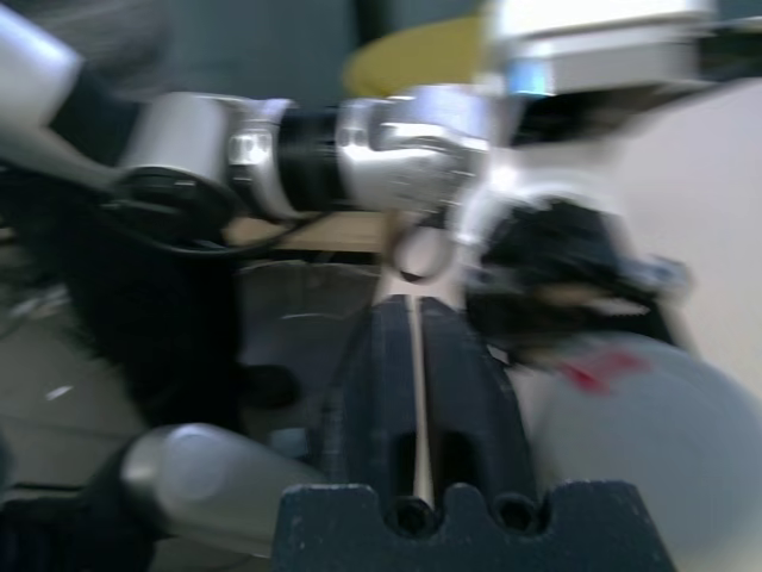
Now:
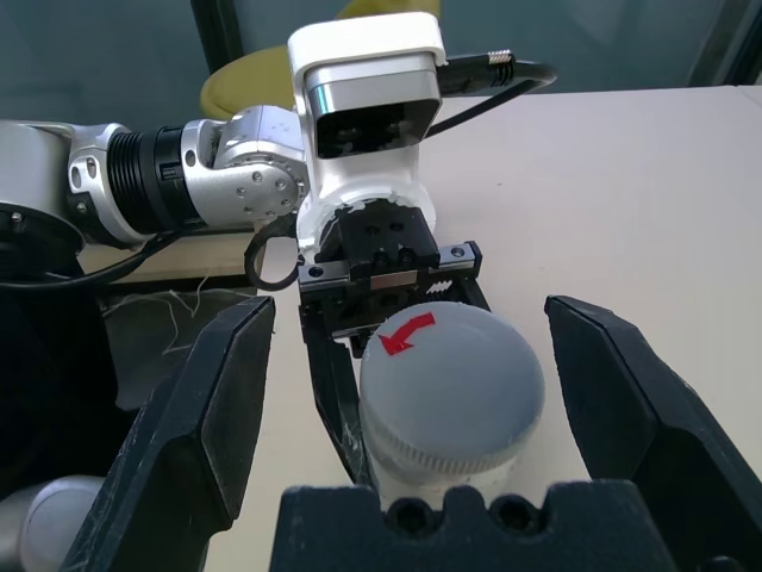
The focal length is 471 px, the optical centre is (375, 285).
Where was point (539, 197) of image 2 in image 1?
[726, 207]
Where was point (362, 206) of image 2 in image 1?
[547, 207]
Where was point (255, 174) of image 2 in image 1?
[422, 160]
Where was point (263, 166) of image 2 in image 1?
[431, 151]
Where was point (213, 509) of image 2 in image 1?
on the gripper
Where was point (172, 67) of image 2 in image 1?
[322, 44]
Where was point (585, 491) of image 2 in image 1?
on the gripper
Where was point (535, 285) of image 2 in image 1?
[713, 311]
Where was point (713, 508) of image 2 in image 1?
on the gripper
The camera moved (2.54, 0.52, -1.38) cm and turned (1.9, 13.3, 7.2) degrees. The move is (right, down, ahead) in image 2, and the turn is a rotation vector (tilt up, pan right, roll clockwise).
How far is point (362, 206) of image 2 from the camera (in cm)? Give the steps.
In image 1: (547, 207)
Lens distortion: small
With the camera's turn undone = (547, 207) rotated by (-1.9, -13.3, -7.2) degrees = (421, 214)
Shift in x = 421 − 362 = 59 px
Pixels from centre = 421 − 375 = 46 px
Depth = (focal length × move right − pixels from centre × move ahead) ÷ shift = (471 × 2.54 − 46 × (-1.38)) ÷ 59 = (1196.34 − (-63.48)) ÷ 59 = 1259.82 ÷ 59 = 21.4 cm
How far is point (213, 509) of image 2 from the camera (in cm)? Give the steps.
In image 1: it moves with the camera, so can't triangulate
Estimated depth ≈ 8.5 cm
